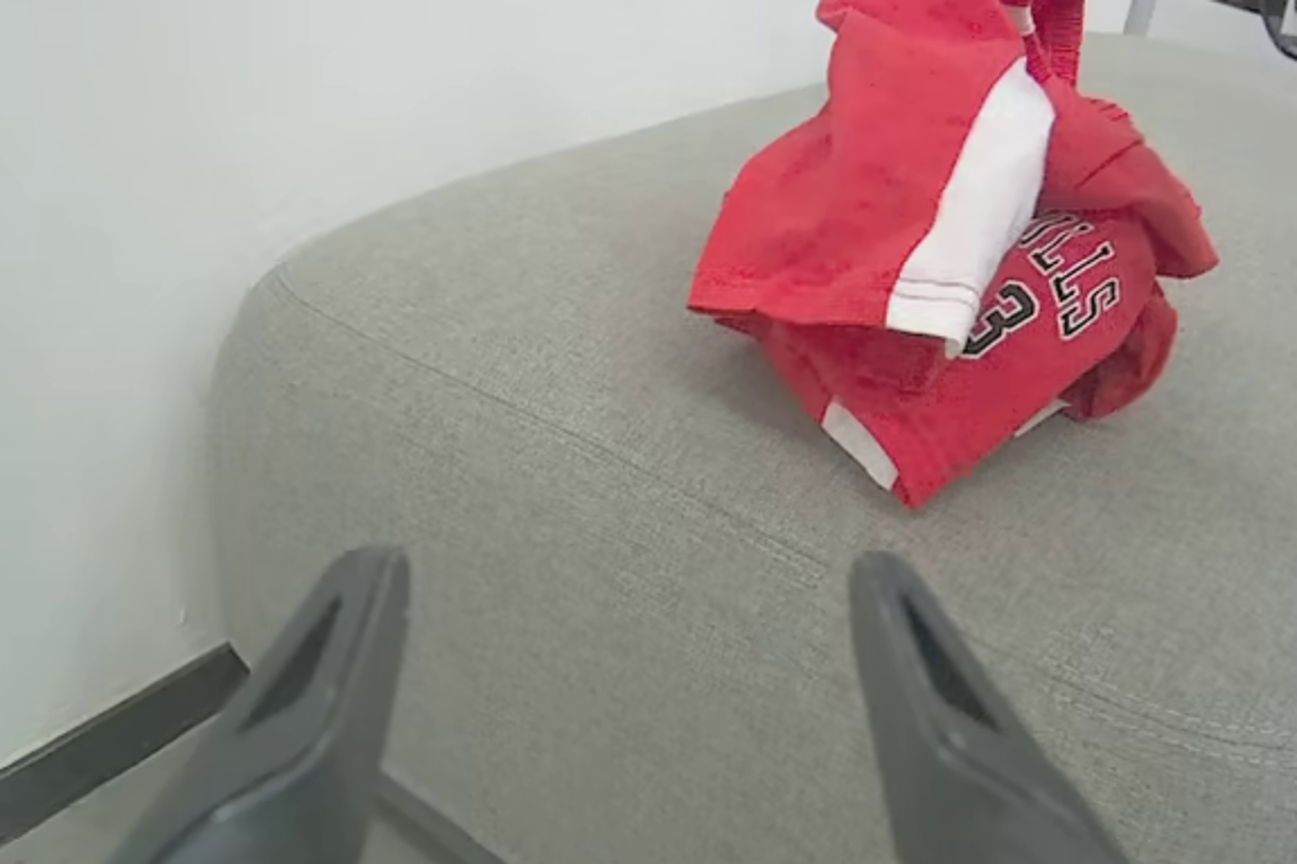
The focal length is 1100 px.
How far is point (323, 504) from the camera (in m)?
0.49
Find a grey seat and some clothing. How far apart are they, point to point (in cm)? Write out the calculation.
Grey seat: pixel (1207, 560), depth ~ 37.3 cm
Clothing: pixel (957, 233), depth ~ 34.3 cm
Gap in the image plane ~ 14.1 cm
Depth gap = 37.3 - 34.3 = 3.0 cm
Straight-line distance = sqrt(gap in the image plane**2 + depth gap**2) = sqrt(14.1**2 + 3.0**2) = 14.4 cm
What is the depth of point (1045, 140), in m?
0.35
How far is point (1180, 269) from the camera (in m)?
0.40
